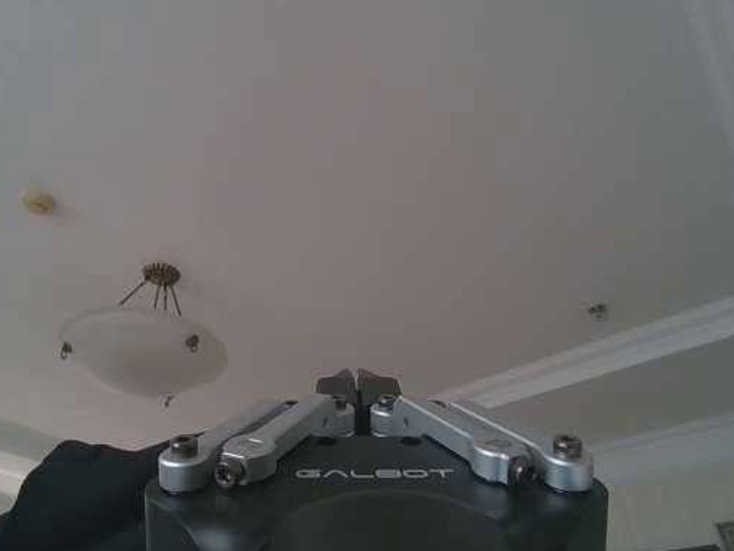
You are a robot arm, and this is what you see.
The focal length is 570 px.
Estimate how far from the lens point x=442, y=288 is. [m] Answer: 2.39
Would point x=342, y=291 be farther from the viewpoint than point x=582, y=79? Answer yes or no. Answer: Yes
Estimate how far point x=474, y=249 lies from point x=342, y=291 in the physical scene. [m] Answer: 0.56
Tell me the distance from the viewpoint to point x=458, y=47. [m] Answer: 1.51
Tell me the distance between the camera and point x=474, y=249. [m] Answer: 2.20
